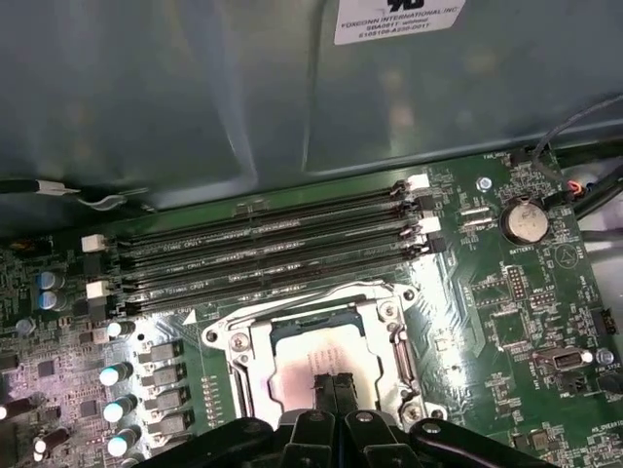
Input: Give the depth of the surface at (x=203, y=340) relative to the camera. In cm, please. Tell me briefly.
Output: Close to 17.6 centimeters.
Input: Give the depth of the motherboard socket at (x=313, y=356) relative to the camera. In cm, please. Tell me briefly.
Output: Close to 17.1 centimeters.
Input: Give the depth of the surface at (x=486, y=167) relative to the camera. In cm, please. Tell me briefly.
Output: Close to 19.9 centimeters.
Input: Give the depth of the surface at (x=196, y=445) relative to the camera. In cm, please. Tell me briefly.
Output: Close to 9.4 centimeters.
